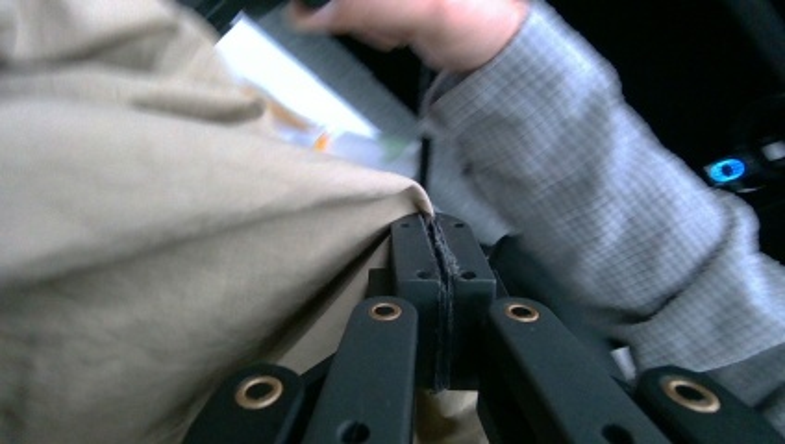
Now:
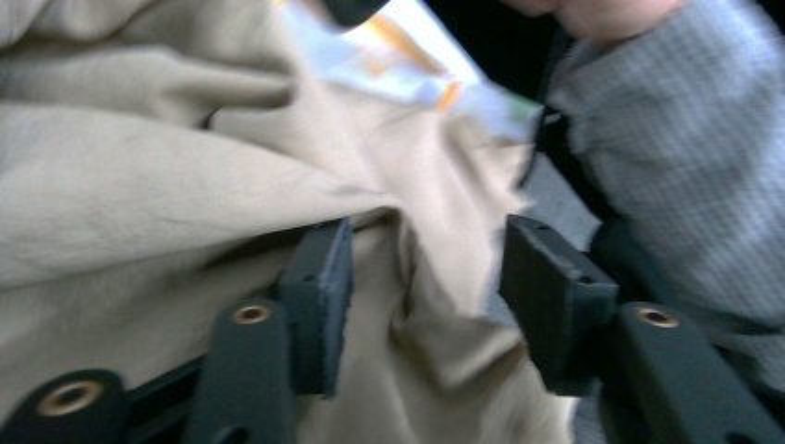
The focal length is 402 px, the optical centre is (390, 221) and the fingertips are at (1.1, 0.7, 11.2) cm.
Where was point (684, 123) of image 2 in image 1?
[538, 143]
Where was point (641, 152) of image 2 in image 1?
[508, 172]
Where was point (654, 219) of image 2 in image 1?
[532, 231]
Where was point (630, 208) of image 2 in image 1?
[510, 223]
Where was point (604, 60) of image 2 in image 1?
[457, 89]
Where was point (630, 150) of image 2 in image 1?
[498, 171]
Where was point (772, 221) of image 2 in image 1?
[625, 223]
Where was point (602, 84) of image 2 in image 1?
[462, 111]
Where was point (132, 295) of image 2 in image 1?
out of view
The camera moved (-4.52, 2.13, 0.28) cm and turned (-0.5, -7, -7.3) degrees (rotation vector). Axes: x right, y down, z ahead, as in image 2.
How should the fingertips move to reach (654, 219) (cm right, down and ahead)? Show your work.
Match in image 1: (532, 231)
Lens distortion: small
With the camera's turn undone = (532, 231) rotated by (0.5, 7, 7.3) degrees = (587, 250)
Disparity in x = 587 - 654 = -67 px
Pixels from centre = 587 - 390 = 197 px
Depth = (focal length * move right - pixels from centre * move ahead) / disparity = (402 * (-4.52) - 197 * 0.28) / (-67) = (-1817.04 - 55.16) / (-67) = -1872.2 / (-67) = 27.9 cm
Right of the camera: about 18.5 cm
Down from the camera: about -0.1 cm
Offset = (right, down, depth) - fingertips = (18.5, -0.1, 27.9) - (1.1, 0.7, 11.2) = (17.4, -0.8, 16.7) cm
If I closed now, would that point be between the fingertips? no
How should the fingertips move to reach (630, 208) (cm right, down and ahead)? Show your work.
Match in image 1: (510, 223)
Lens distortion: small
With the camera's turn undone = (510, 223) rotated by (0.5, 7, 7.3) degrees = (565, 239)
Disparity in x = 565 - 630 = -65 px
Pixels from centre = 565 - 390 = 175 px
Depth = (focal length * move right - pixels from centre * move ahead) / disparity = (402 * (-4.52) - 175 * 0.28) / (-65) = (-1817.04 - 49) / (-65) = -1866.04 / (-65) = 28.7 cm
Right of the camera = (x - centre x) * depth / focal length = (630 - 390) * 28.7 / 402 = 17.1 cm
Down from the camera = (y - centre y) * depth / focal length = (208 - 221) * 28.7 / 402 = -0.9 cm
Offset = (right, down, depth) - fingertips = (17.1, -0.9, 28.7) - (1.1, 0.7, 11.2) = (16.0, -1.6, 17.5) cm
If I closed now, would that point be between the fingertips? no
